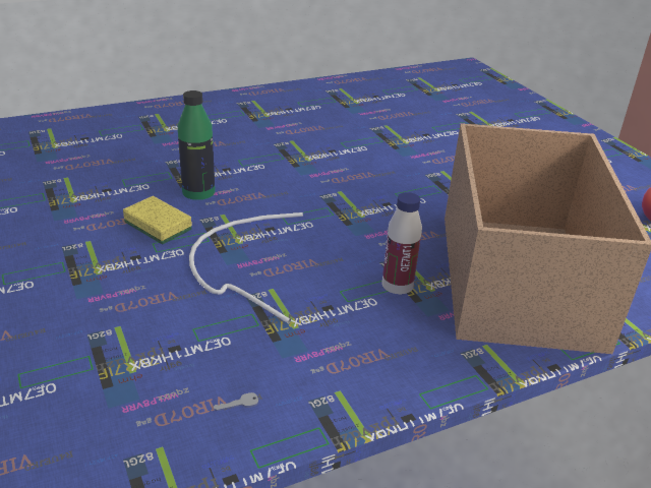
Hey, which is nearer the camera, the point at 592,140 or the key at 243,402?
=> key at 243,402
How far into the scene is the point at 213,189, counting from the camera? (in meters) Just the number.
=> 1.190
Which object, the point at 491,349 or the point at 440,263, has more distance to the camera?
=> point at 440,263
The point at 479,265 and the point at 257,212: which of them is farther from the lens?
=> point at 257,212
Please report the distance between the lens and the sponge at 157,220. (in meters) Just the number.
=> 1.077
How far away from the viewer does the bottle at 195,148 sit? (in meters) Just the number.
=> 1.127
